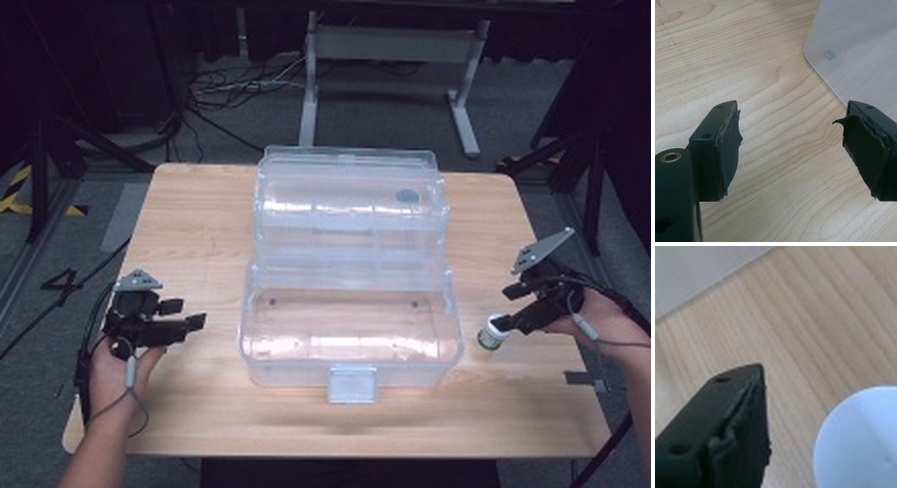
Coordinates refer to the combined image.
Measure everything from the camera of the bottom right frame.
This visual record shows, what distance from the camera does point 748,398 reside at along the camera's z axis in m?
0.089

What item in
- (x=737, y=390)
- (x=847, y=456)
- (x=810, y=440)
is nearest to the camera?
(x=737, y=390)

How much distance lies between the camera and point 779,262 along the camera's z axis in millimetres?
193

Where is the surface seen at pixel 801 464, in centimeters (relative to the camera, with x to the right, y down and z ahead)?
(1.0, 3.7, 18.1)

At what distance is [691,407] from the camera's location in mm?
86

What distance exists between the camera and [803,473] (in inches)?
7.11

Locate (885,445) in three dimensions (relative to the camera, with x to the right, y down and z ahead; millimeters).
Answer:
(29, 21, 125)

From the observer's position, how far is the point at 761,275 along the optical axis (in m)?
0.194

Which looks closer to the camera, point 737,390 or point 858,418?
point 737,390

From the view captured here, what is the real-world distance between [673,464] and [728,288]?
0.437 feet

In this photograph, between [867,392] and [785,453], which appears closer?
[867,392]

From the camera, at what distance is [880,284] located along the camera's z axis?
18.4 centimetres

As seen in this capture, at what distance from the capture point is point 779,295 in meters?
0.191

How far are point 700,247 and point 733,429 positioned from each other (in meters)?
0.104

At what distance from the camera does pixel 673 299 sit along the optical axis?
19.5 cm

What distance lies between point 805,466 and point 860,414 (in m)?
0.060
